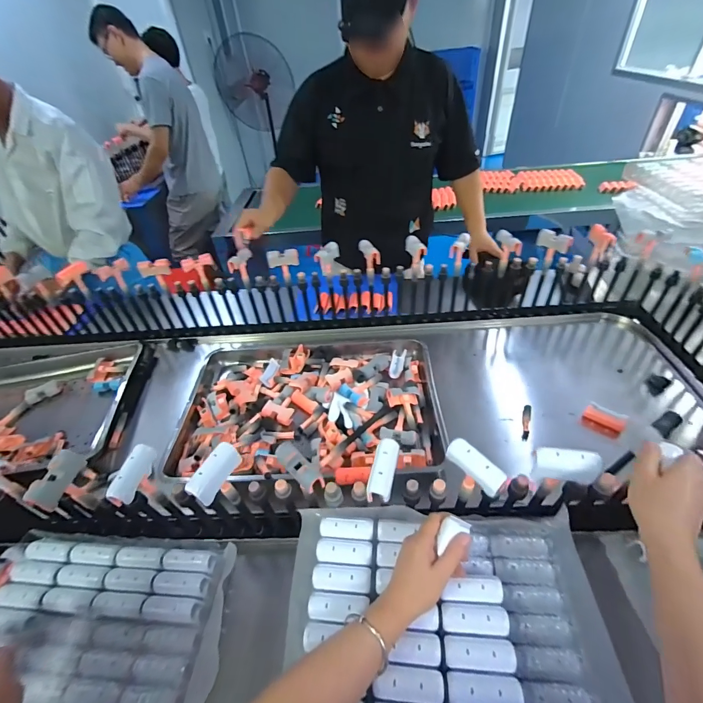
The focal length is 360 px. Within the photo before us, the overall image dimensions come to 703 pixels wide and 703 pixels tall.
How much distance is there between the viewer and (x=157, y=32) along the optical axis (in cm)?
198.2

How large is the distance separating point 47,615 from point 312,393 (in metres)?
0.564

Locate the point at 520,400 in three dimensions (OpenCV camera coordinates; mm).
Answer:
(521, 150, 1114)

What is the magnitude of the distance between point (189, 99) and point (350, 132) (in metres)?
1.513

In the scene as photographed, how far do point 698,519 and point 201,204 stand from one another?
2.491 m

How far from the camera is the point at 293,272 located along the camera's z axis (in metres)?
0.975

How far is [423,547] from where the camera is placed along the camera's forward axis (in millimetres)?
420

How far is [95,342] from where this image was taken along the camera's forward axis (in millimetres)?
1178

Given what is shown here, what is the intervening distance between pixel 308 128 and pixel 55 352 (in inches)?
42.74

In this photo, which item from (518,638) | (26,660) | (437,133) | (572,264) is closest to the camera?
(518,638)

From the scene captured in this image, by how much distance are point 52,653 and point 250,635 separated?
271mm

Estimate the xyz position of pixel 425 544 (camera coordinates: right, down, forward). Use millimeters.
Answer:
(87, 226, 422)

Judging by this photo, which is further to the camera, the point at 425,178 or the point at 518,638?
the point at 425,178

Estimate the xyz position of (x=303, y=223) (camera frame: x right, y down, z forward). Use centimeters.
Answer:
(-17.1, -45.4, 127.8)

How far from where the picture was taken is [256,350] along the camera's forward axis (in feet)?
3.431

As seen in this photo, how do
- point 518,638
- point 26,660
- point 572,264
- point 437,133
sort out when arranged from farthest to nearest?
1. point 437,133
2. point 572,264
3. point 26,660
4. point 518,638

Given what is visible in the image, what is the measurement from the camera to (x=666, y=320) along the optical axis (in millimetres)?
917

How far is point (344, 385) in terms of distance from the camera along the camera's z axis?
34.00 inches

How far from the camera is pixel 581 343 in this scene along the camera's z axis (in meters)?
1.115

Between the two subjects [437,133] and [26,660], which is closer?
[26,660]

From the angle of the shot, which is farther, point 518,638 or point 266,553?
point 266,553

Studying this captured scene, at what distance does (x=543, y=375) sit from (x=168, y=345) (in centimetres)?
114.0

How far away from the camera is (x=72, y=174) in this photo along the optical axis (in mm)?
1117
